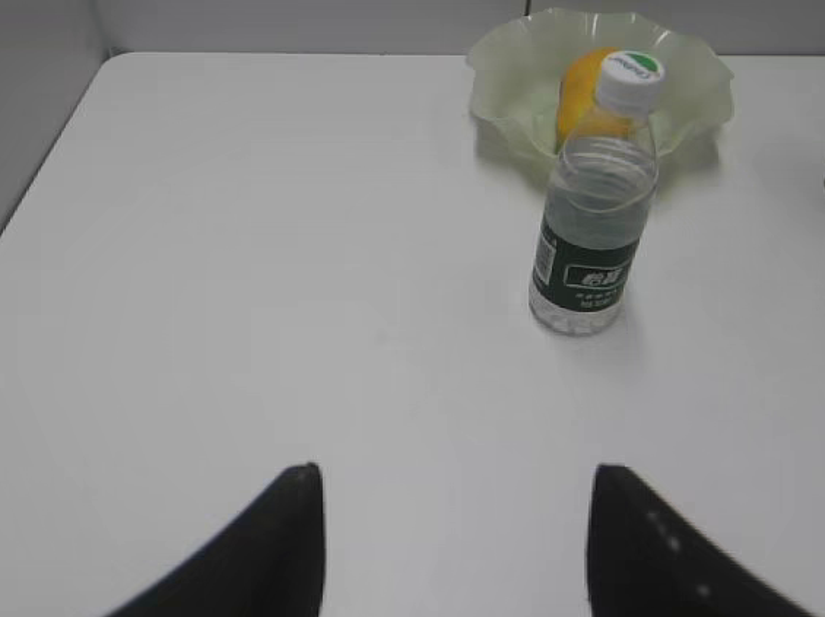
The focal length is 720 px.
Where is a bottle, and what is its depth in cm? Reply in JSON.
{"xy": [602, 185], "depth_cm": 37.2}
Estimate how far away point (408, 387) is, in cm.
42.4
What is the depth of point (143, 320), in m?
0.456
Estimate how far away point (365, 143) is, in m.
0.590
